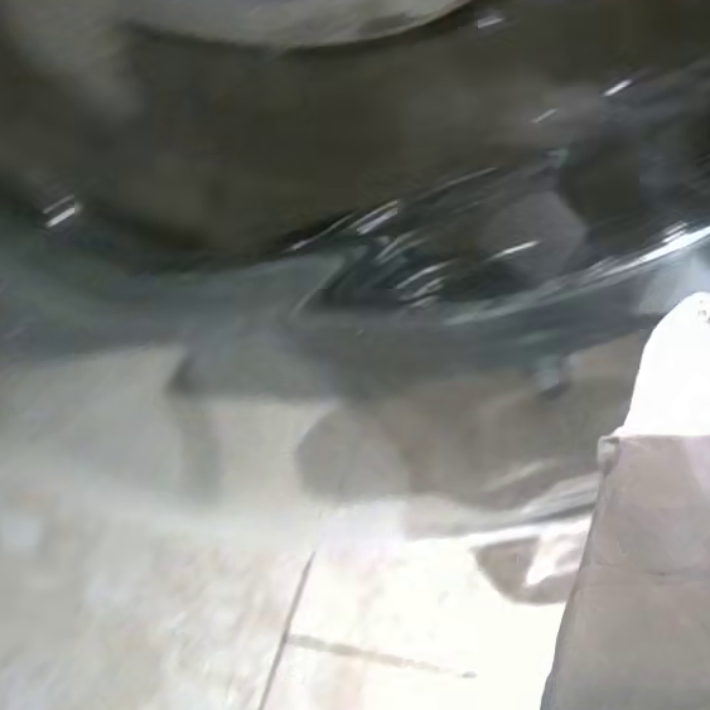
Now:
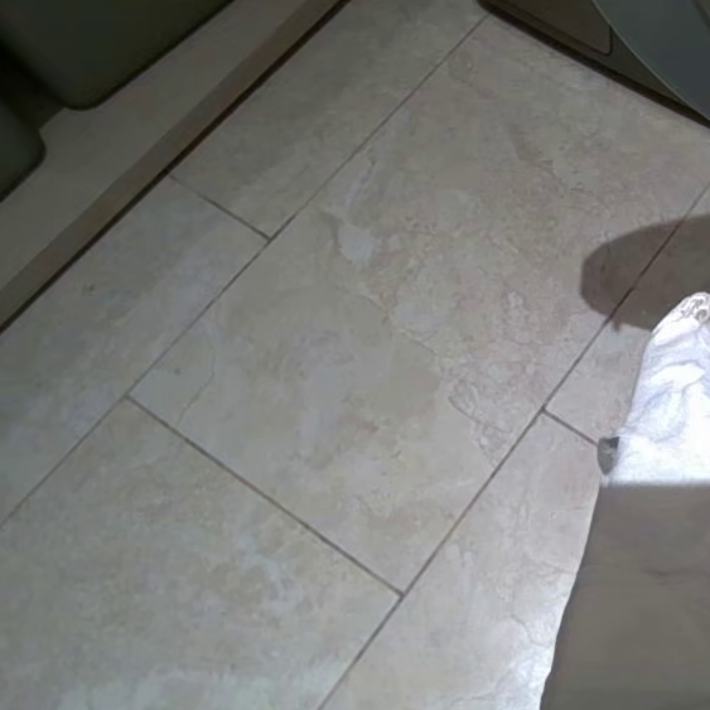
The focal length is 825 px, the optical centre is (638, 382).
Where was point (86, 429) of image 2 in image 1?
out of view
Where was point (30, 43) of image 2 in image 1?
out of view
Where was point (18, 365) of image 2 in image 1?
out of view
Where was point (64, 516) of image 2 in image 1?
out of view
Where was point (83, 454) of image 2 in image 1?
out of view
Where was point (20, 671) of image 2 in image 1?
out of view
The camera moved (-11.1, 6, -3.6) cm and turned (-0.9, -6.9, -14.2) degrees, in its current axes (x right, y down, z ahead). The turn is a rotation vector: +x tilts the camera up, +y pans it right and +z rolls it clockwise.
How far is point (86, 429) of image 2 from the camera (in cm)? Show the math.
Same point in image 1: out of view, so can't triangulate
Depth ≈ 74.7 cm
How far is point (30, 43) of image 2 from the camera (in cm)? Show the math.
Same point in image 1: out of view, so can't triangulate
Depth ≈ 71.3 cm
